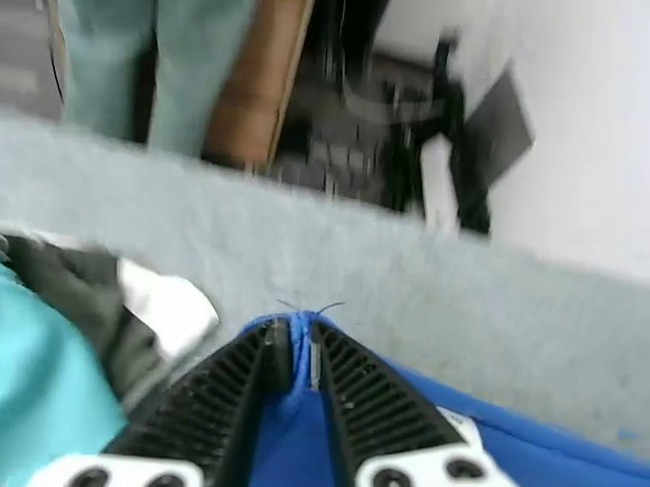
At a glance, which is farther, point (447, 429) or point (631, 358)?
point (631, 358)

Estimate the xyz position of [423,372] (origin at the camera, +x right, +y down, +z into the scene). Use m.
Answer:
(0.080, 0.099, 0.342)

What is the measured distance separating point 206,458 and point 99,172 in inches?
12.63

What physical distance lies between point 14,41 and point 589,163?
1.510m

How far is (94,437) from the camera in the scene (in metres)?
0.228

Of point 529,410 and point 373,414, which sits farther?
point 529,410

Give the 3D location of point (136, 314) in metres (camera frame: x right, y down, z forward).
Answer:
(-0.117, 0.050, 0.306)

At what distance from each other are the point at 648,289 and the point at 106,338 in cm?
47.3

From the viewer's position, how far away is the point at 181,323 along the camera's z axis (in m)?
0.311

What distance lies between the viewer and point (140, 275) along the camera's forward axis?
0.319 m

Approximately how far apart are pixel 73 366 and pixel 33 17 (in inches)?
59.42

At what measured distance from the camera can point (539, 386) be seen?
0.362m

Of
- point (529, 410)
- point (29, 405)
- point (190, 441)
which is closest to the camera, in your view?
point (190, 441)

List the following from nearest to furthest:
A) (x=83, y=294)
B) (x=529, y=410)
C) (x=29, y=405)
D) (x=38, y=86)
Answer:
(x=29, y=405) < (x=83, y=294) < (x=529, y=410) < (x=38, y=86)

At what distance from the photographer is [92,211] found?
335 millimetres

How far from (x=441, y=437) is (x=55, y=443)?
209mm

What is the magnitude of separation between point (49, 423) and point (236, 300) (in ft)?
0.452

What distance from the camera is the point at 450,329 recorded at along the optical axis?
36.5 centimetres

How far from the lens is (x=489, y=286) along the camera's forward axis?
39.4cm

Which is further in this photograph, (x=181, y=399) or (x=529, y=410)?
(x=529, y=410)

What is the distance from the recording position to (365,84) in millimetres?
1560

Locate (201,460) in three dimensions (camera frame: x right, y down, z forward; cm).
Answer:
(-1.9, 3.7, 7.7)

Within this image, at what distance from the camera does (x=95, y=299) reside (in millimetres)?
290
